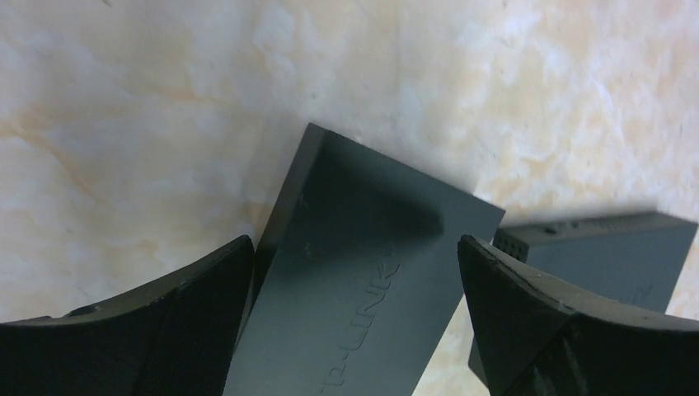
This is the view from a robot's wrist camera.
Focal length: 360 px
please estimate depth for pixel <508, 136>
roughly 18.9 cm
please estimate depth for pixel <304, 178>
roughly 13.1 cm
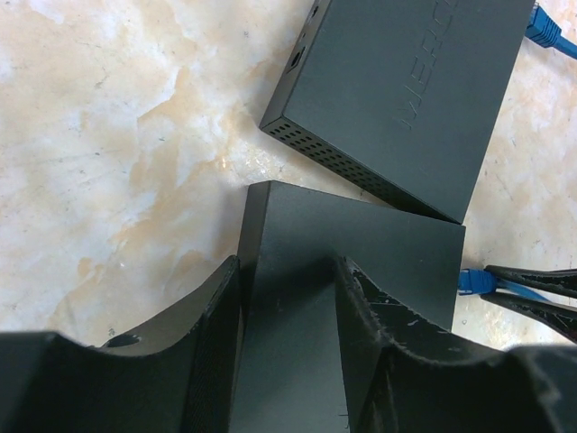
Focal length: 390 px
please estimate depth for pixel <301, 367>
roughly 14.4 cm
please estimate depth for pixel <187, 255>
roughly 15.3 cm
